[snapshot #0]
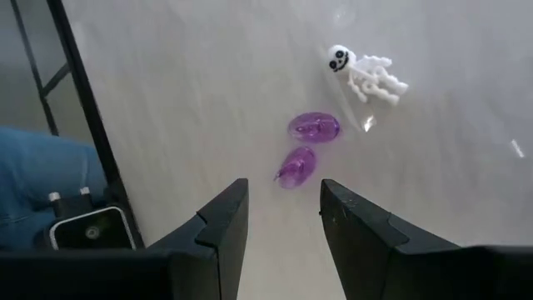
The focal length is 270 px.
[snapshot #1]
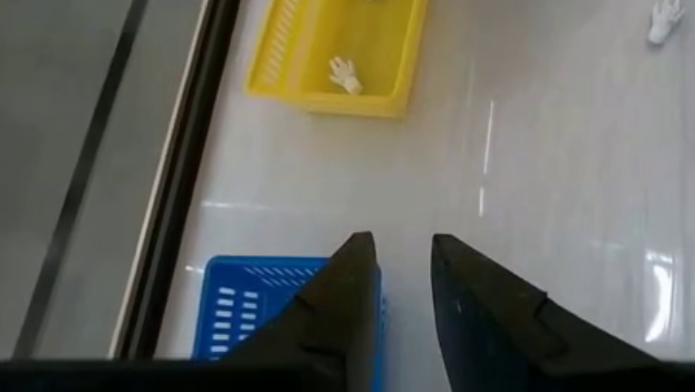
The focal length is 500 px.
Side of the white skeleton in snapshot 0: right.
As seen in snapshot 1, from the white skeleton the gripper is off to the left.
